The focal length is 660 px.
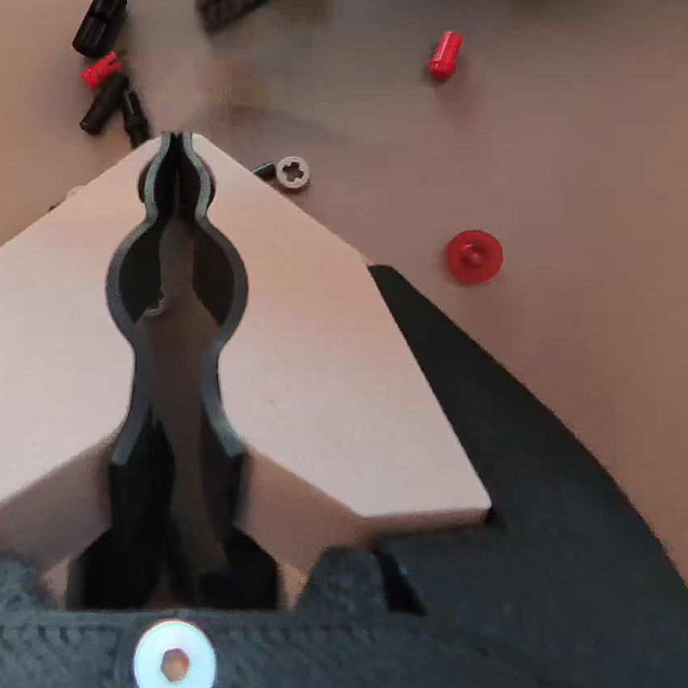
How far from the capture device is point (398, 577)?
0.220 feet

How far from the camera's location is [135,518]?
142mm

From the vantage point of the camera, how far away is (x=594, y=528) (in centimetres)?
7.5

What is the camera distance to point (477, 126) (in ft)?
0.502

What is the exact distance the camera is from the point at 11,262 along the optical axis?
0.283ft

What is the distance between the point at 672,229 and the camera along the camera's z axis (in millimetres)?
157

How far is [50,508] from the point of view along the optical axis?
65 millimetres

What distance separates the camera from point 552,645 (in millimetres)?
66
